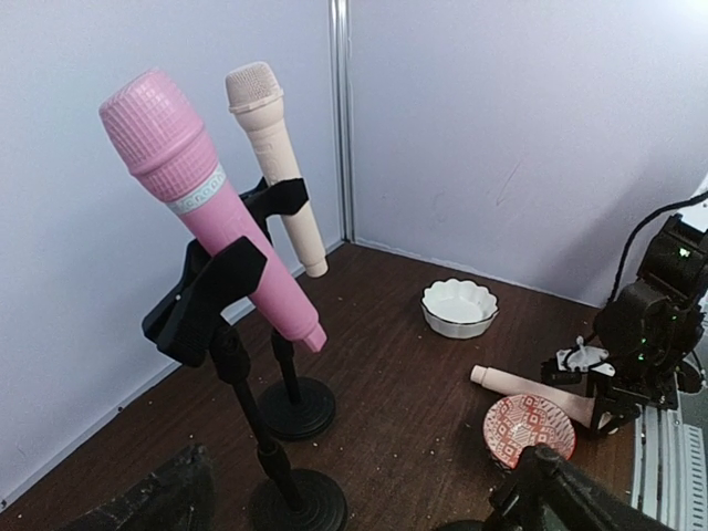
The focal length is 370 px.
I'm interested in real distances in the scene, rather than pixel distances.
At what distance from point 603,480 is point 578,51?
0.708 metres

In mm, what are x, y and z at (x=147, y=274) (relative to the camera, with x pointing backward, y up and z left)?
(-522, 4, 342)

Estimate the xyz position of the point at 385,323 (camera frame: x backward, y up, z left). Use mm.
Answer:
(-665, -83, -38)

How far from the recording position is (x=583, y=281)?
731mm

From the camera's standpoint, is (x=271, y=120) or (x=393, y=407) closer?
(x=271, y=120)

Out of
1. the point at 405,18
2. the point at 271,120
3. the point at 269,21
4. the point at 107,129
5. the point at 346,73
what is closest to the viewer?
the point at 107,129

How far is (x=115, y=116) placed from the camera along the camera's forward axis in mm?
130

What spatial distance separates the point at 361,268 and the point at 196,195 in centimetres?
67.1

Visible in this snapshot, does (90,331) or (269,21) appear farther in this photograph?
(269,21)

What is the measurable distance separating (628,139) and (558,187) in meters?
0.181

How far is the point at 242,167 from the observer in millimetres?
646

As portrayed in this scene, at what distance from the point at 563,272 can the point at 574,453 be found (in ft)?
1.472

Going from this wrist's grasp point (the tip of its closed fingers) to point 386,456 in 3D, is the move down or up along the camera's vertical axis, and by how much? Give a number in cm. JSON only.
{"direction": "down", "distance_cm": 17.3}

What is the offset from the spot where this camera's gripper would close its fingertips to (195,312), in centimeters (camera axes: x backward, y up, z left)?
(-9.4, 3.4, 9.2)

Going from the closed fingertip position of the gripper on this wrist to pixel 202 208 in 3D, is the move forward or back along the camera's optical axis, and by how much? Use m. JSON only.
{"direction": "forward", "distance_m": 0.084}

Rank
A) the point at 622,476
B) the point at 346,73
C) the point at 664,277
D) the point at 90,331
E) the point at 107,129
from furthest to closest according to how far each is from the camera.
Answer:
1. the point at 346,73
2. the point at 90,331
3. the point at 622,476
4. the point at 664,277
5. the point at 107,129

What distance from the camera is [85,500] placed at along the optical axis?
0.340 m

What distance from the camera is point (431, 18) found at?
2.094ft

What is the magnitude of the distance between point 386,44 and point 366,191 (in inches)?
14.47

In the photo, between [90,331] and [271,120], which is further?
[90,331]

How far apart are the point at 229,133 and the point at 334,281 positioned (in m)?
0.372

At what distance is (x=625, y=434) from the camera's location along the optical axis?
1.361 feet

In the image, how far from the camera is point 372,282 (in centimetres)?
78.3

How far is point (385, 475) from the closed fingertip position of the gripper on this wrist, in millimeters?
370

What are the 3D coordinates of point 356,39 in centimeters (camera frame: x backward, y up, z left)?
(-74.0, 54.8, 1.7)

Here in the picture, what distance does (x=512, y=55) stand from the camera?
23.61 inches

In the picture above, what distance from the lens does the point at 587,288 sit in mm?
730
